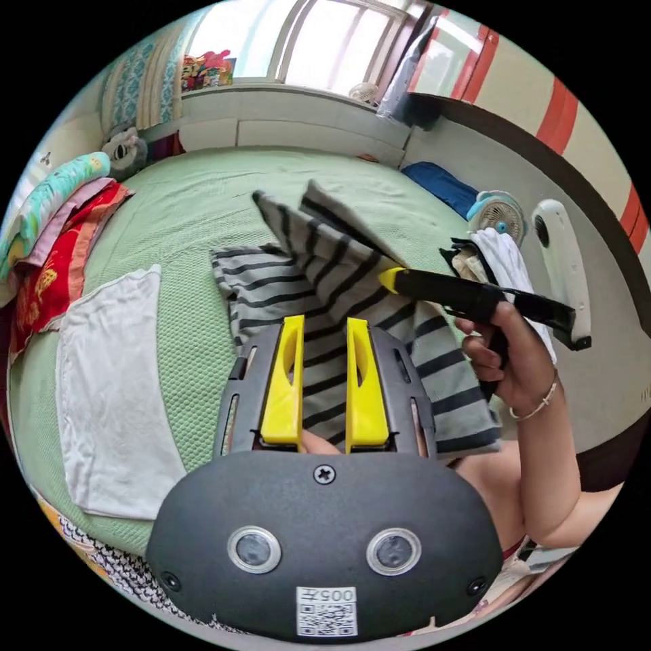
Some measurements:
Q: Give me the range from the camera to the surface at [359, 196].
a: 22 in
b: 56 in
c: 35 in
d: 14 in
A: a: 22 in
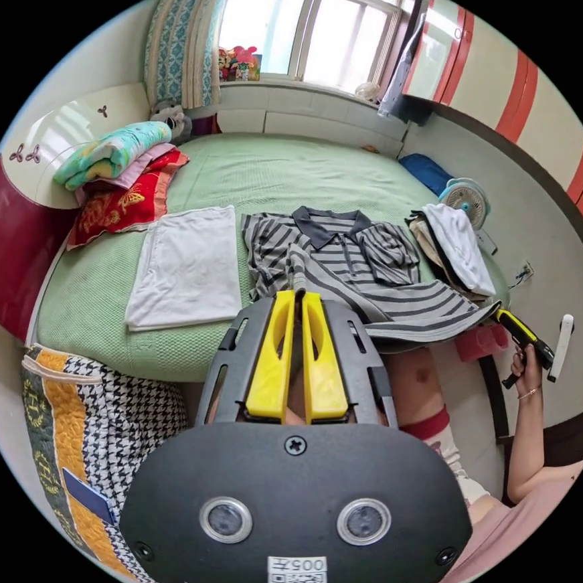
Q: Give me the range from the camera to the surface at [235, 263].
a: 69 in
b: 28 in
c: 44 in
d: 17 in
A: d: 17 in
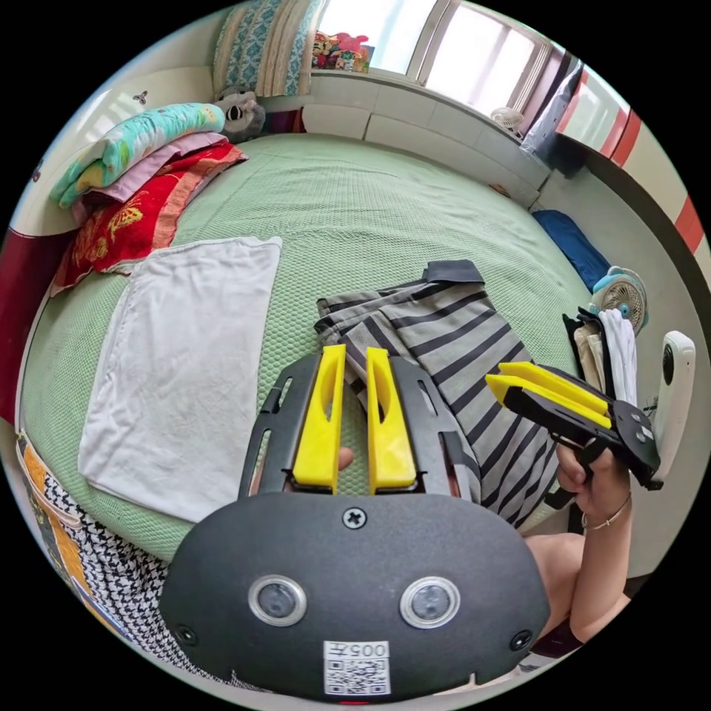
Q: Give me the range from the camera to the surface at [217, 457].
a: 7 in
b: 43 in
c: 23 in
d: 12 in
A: a: 7 in
